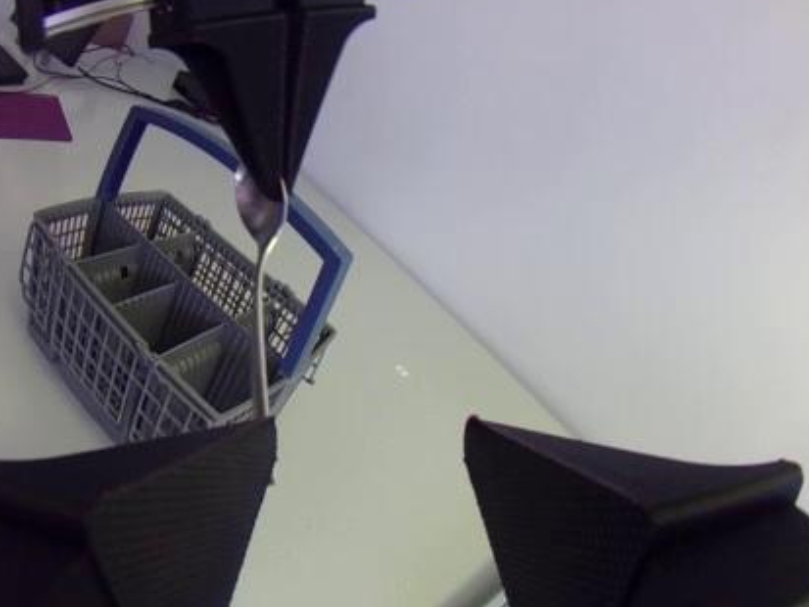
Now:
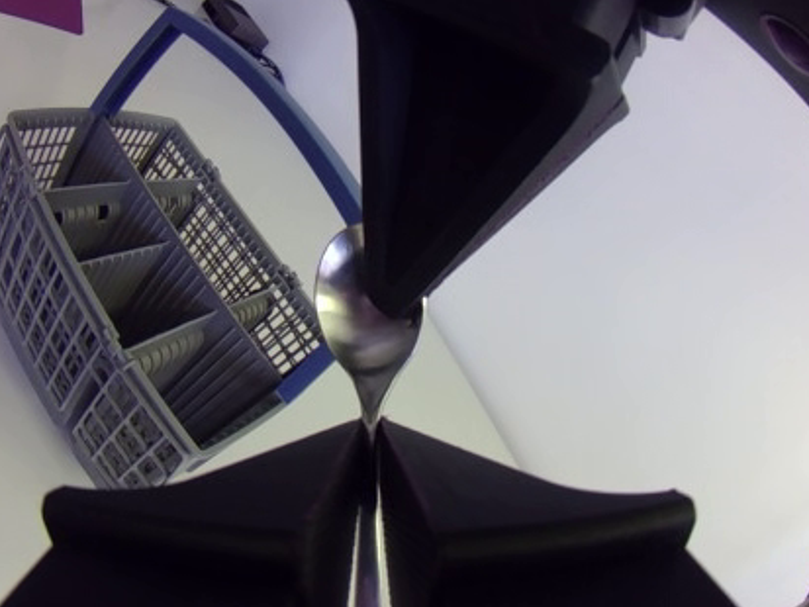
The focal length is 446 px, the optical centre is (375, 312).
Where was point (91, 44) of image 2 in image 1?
[79, 148]
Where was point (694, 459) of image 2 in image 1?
[730, 376]
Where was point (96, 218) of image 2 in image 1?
[120, 277]
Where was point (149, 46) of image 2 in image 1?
[126, 139]
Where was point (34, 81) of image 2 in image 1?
[41, 189]
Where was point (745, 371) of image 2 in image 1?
[754, 276]
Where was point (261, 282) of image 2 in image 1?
[262, 299]
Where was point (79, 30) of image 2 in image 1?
[68, 138]
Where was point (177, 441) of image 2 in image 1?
[202, 412]
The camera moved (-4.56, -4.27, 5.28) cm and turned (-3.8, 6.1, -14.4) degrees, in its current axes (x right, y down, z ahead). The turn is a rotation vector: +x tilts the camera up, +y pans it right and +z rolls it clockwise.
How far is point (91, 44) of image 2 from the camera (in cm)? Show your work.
Match in image 1: (79, 148)
Lens distortion: too large to triangulate
Estimated depth ≈ 46.0 cm
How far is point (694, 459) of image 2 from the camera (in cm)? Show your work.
Match in image 1: (730, 376)
Lens distortion: too large to triangulate
Estimated depth ≈ 57.5 cm
